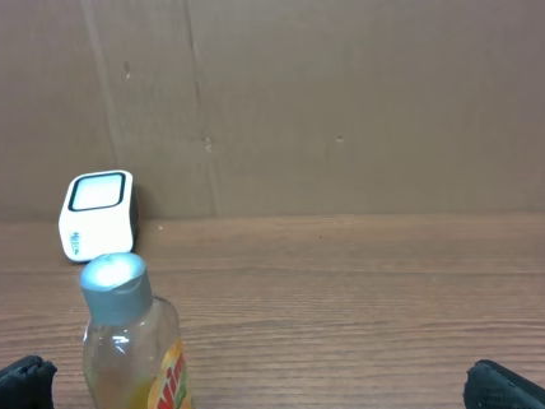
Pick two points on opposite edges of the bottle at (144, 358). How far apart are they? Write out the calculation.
Real size ~ 4.9 cm
Edges: (84, 373), (180, 350)
Apparent size = sqrt((180 - 84)**2 + (373 - 350)**2) = 99 px
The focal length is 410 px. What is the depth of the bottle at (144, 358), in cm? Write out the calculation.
Depth = focal length * real size / apparent size = 410 * 4.9 / 99 = 20.3 cm
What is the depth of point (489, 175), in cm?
58.2
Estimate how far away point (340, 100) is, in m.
0.563
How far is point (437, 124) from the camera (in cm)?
56.0
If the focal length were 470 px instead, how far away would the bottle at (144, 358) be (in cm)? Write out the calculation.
Depth = focal length * real size / apparent size = 470 * 4.9 / 99 = 23.3 cm
